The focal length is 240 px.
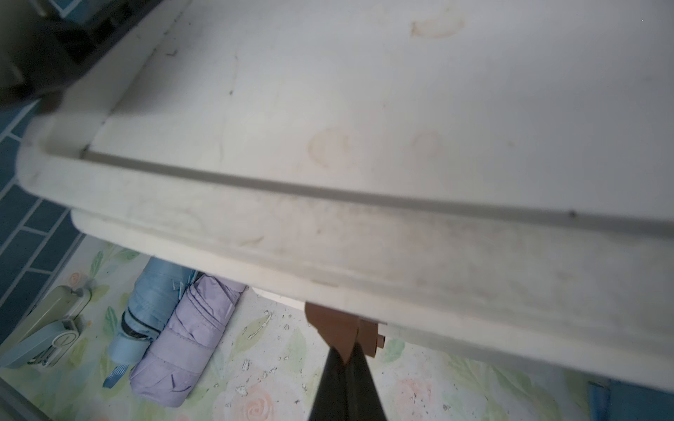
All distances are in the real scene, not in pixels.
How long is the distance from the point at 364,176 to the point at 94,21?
112 millimetres

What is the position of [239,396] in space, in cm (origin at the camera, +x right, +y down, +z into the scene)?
(-12.0, 19.7, 28.0)

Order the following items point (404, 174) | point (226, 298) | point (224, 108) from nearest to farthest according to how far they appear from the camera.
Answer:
point (404, 174)
point (224, 108)
point (226, 298)

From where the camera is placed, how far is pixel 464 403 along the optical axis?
23.0 cm

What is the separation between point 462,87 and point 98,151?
13.4cm

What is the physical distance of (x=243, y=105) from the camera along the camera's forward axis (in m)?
0.084

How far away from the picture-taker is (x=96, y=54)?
93 mm

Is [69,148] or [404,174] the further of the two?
[69,148]

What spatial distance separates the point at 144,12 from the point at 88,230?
0.082 m

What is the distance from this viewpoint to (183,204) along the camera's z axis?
6.6 cm

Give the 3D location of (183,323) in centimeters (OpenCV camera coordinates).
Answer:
(-18.7, 11.8, 28.1)

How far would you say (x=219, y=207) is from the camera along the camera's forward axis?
0.063 meters

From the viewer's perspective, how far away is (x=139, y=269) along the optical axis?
384mm

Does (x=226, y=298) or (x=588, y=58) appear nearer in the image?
(x=588, y=58)

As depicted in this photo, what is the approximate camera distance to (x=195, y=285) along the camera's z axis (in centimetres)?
30.2

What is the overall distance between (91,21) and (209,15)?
48 millimetres

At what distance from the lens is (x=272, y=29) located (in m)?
0.098
